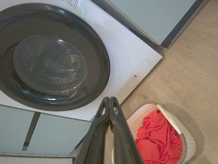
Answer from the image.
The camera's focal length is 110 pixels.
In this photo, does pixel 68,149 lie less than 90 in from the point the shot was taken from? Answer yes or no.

yes

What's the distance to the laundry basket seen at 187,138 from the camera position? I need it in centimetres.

That's 31 cm.

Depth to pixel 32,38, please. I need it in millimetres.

408 mm.

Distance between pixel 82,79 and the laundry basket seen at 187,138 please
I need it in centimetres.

Close to 47 cm.

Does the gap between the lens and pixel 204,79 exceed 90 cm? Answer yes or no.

no

